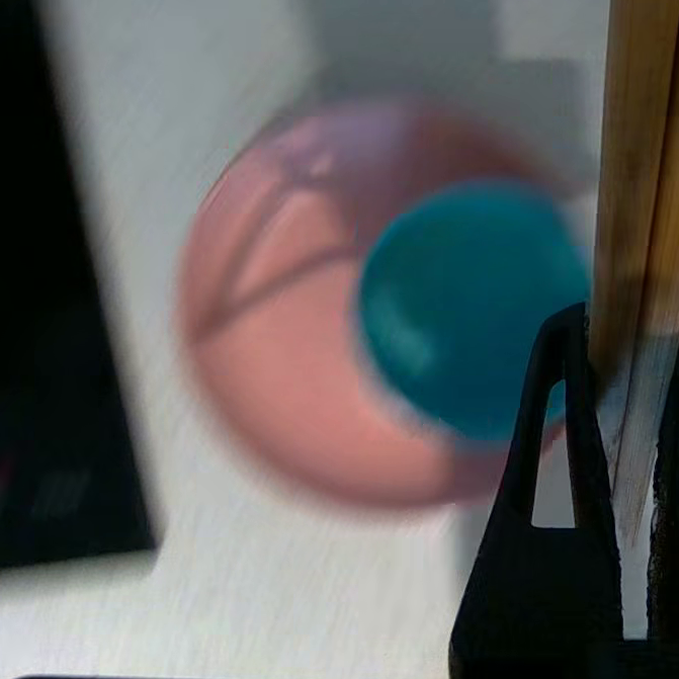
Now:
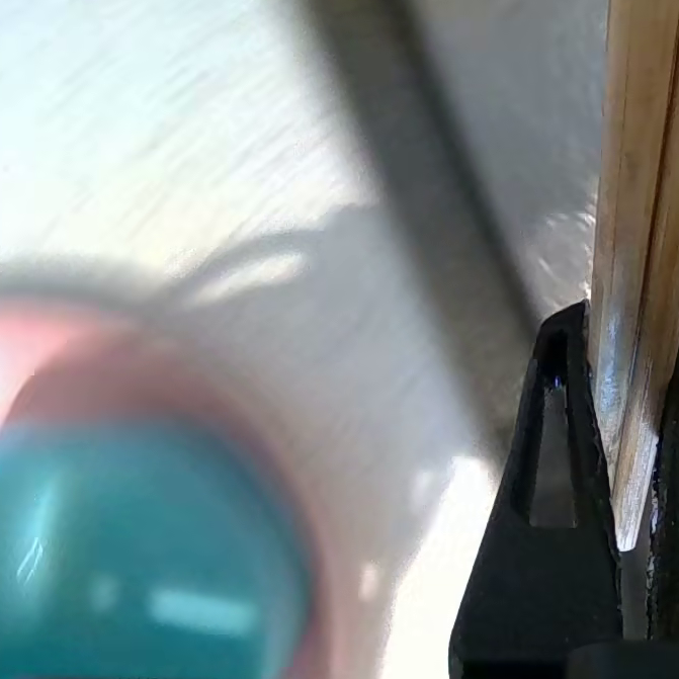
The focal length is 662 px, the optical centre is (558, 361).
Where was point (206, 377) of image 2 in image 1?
[561, 178]
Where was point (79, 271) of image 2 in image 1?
[508, 82]
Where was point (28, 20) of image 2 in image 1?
out of view
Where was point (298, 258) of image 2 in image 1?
hidden
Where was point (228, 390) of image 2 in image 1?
[571, 191]
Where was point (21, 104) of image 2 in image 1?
out of view
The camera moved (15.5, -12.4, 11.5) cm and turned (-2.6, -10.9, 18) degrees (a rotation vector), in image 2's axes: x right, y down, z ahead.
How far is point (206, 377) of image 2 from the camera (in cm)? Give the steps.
Same point in image 1: (561, 178)
Lens distortion: small
Without the rotation = (561, 178) rotated by (2.6, 10.9, -18) degrees = (624, 132)
Shift in x = 624 - 206 = 418 px
Pixels from centre = 624 - 558 = 66 px
Depth = (focal length * move right - pixels from centre * move ahead) / shift = (662 * 15.5 - 66 * 11.5) / 418 = (10261 - 759) / 418 = 9502 / 418 = 22.7 cm
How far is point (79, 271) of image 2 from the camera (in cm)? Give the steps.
Same point in image 1: (508, 82)
Lens distortion: too large to triangulate
Depth by eye ≈ 22.3 cm
